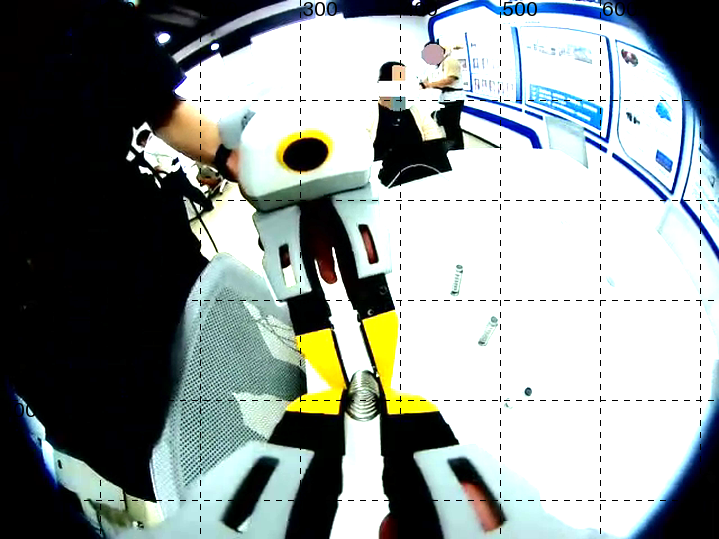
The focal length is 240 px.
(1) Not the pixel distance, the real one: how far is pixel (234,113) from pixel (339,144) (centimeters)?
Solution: 6.2 cm
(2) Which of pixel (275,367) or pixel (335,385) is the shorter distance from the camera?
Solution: pixel (335,385)
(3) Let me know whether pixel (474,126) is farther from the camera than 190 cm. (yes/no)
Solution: yes
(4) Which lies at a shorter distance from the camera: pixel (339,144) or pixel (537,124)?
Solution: pixel (339,144)
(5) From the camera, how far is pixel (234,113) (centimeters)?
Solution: 8.8 cm
